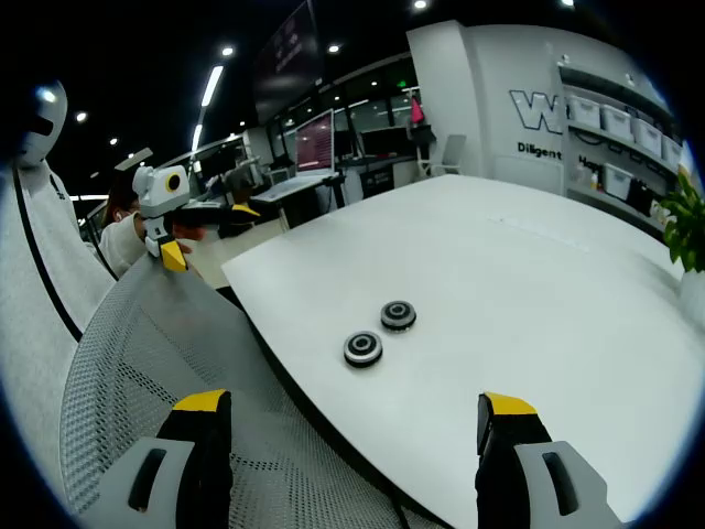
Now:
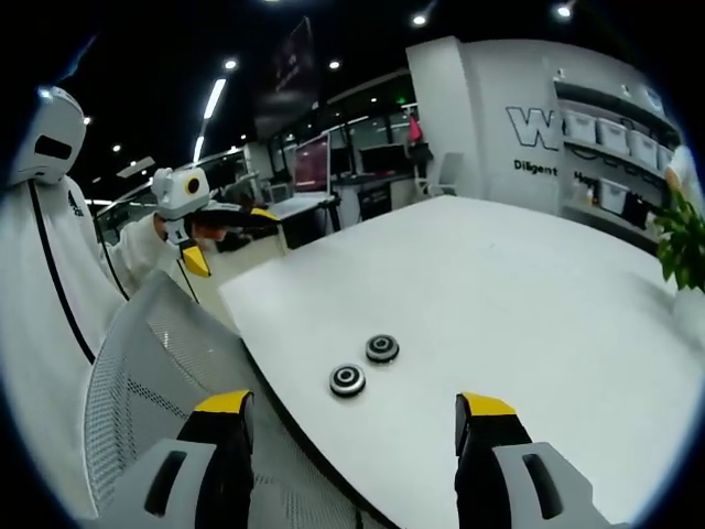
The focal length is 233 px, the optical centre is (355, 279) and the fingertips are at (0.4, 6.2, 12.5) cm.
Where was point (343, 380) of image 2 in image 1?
[358, 348]
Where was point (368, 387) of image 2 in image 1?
[385, 356]
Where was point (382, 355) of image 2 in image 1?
[399, 322]
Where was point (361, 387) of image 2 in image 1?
[378, 356]
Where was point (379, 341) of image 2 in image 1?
[395, 307]
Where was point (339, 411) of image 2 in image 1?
[355, 383]
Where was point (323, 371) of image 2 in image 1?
[336, 340]
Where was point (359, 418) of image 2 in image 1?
[377, 390]
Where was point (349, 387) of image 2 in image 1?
[365, 356]
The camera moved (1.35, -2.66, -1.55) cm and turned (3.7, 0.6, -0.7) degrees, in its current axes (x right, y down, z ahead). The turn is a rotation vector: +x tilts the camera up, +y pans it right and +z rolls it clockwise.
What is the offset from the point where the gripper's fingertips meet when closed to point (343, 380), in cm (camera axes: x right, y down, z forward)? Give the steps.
Same point in image 1: (358, 348)
Lens distortion: too large to triangulate
Estimated depth ~ 24.7 cm
Right of the camera ~ -1.4 cm
Down from the camera ~ 11.5 cm
Offset = (right, down, depth) - fingertips = (-1.4, 11.5, 24.7) - (0.4, 6.2, 12.5) = (-1.8, 5.3, 12.2) cm
Is that point where the fingertips would close? no
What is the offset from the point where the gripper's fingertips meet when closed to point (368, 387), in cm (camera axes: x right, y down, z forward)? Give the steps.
Same point in image 1: (385, 356)
Lens distortion: too large to triangulate
Estimated depth ~ 25.6 cm
Right of the camera ~ 1.6 cm
Down from the camera ~ 12.8 cm
Offset = (right, down, depth) - fingertips = (1.6, 12.8, 25.6) - (0.4, 6.2, 12.5) = (1.2, 6.6, 13.1) cm
Is that point where the fingertips would close? no
